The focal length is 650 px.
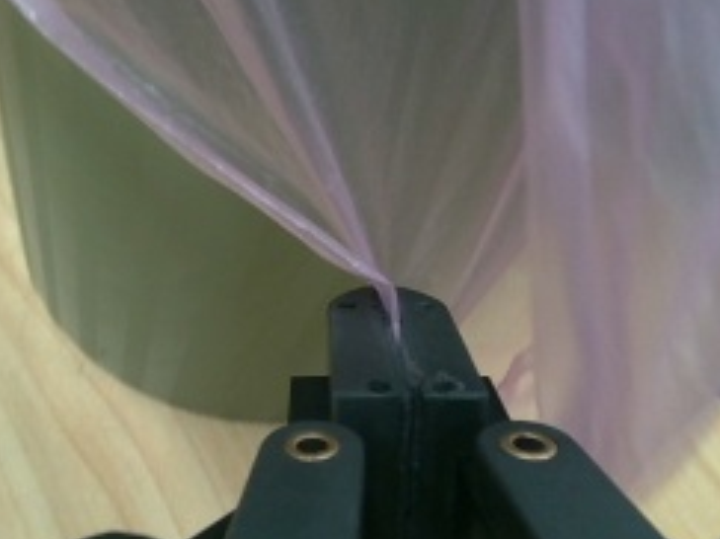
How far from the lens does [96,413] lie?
0.192 meters

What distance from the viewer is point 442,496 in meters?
0.081

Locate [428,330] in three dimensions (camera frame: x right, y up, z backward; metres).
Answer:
(0.010, -0.009, -0.097)

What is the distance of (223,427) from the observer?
0.671ft

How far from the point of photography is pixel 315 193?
104mm

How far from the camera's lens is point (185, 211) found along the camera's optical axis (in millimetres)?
137

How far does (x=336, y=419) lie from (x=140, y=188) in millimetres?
79

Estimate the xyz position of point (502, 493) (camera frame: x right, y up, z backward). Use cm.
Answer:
(1.4, -2.2, -6.4)

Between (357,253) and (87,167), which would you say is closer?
(357,253)

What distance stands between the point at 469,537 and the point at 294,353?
10.3 centimetres

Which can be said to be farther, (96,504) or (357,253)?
(96,504)

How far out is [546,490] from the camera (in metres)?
0.063

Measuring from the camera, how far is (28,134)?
145mm

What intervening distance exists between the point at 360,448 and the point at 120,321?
126 mm

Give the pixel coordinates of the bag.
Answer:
(357,119)

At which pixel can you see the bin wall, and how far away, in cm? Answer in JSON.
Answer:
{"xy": [105, 265], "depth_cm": 16.1}

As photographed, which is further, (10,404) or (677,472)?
(677,472)

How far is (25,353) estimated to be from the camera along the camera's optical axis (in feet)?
0.638

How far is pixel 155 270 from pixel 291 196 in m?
0.062
